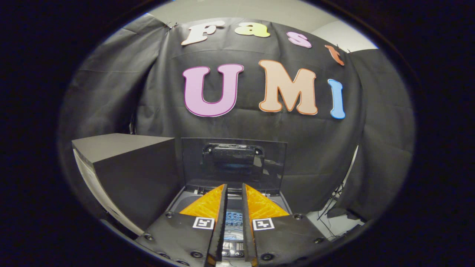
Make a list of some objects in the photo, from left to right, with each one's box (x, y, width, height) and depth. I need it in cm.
- purple letter U: [183, 64, 61, 53], 53.7 cm
- blue letter I: [328, 79, 17, 40], 53.1 cm

